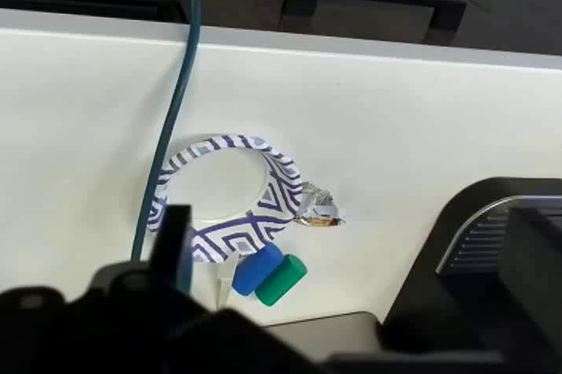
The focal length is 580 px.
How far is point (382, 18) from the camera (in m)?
0.635
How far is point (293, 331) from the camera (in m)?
0.732
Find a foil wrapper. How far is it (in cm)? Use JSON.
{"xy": [319, 206], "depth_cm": 59.7}
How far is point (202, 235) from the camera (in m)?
0.588
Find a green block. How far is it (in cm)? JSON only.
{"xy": [280, 279], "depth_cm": 65.3}
